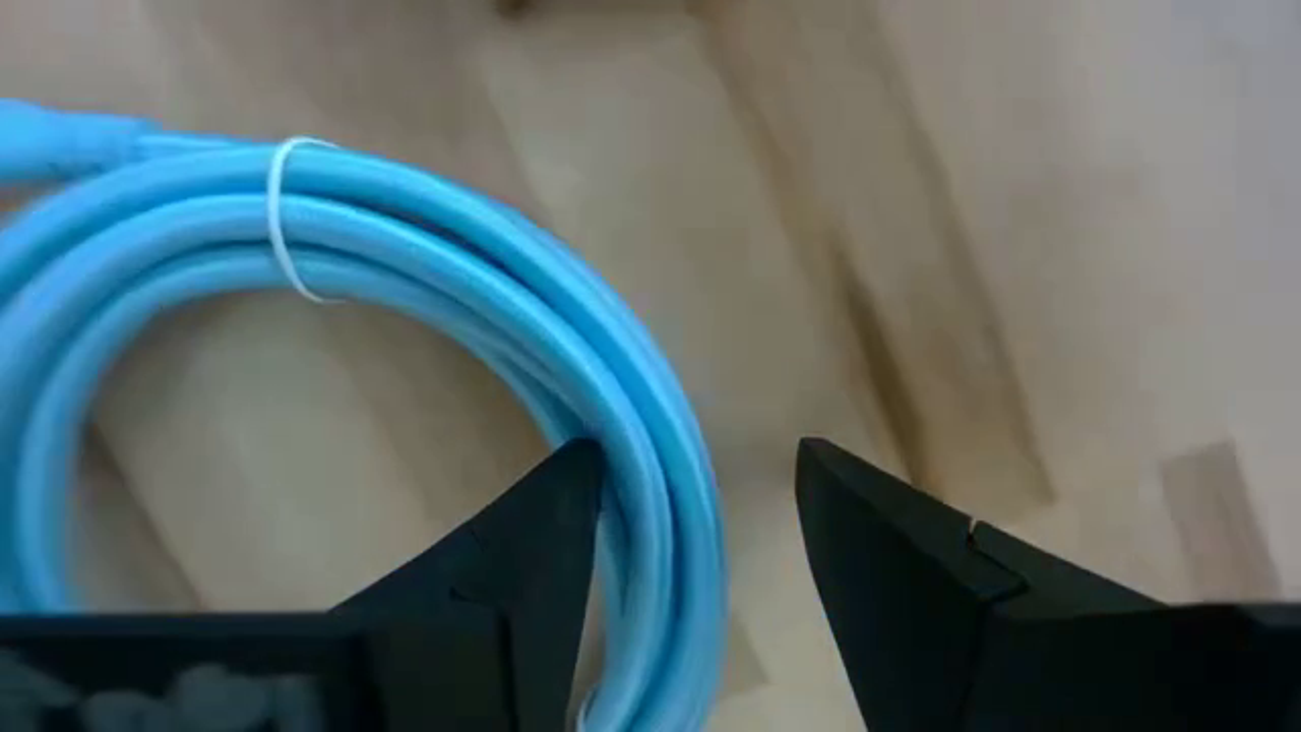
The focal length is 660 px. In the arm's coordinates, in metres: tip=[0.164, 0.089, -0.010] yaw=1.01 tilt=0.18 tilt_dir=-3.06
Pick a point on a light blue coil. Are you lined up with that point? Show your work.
Light blue coil: at (389, 267)
Spot straight below the gripper: (712, 474)
Gap right in the image ≈ -0.048 m
Gap up in the image ≈ 0.033 m
Image right, in the arm's axes = (cos(yaw), sin(yaw)) = (cos(1.01), sin(1.01)) = (0.532, 0.847)
Image up, in the arm's axes = (-sin(yaw), cos(yaw)) = (-0.847, 0.532)
Move = gap right × image right + gap up × image up = -0.048 × (0.532, 0.847) + 0.033 × (-0.847, 0.532) = (-0.053, -0.023) m
Target = tip + move = (0.164, 0.089) + (-0.053, -0.023) = (0.111, 0.066) m
Distance to move = √((-0.053)² + (-0.023)²) = 0.058 m
Lined up (within 0.02 m)? 0.058 ≥ 0.02, so no
